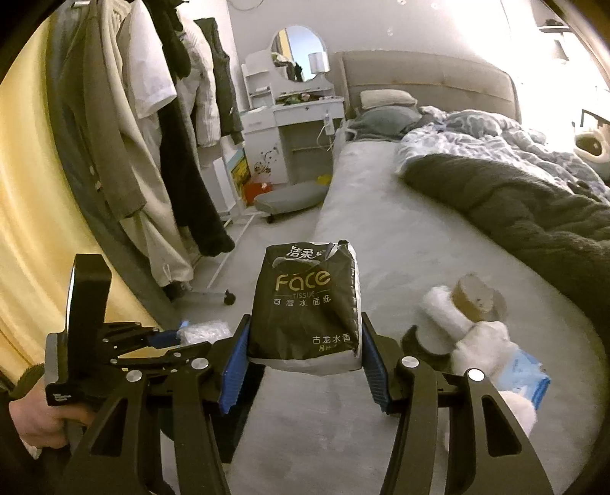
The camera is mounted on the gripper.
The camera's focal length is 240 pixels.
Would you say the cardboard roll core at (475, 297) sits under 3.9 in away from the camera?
No.
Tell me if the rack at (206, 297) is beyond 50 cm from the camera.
Yes.
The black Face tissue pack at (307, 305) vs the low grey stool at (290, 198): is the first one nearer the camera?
Yes.
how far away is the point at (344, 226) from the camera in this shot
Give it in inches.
About 16.0 in.
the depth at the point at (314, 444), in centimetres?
About 14.3 cm.
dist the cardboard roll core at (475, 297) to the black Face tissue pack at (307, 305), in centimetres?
About 17.2 cm.
